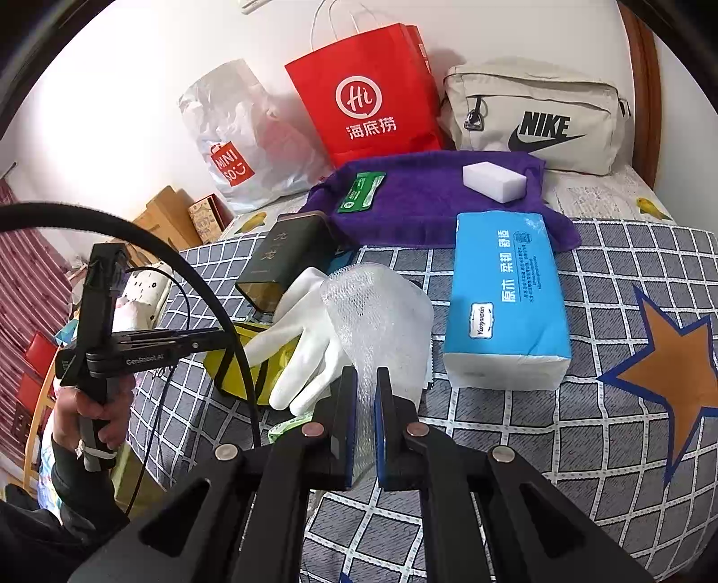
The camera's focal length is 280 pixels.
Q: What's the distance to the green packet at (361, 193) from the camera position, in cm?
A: 43.9 centimeters
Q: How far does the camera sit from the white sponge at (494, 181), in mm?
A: 296 millimeters
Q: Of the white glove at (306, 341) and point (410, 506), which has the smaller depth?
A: Point (410, 506)
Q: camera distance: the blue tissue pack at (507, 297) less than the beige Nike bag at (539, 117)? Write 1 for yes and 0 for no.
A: 1
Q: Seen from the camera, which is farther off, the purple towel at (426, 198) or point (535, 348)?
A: The purple towel at (426, 198)
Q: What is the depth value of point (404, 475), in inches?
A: 2.5 inches
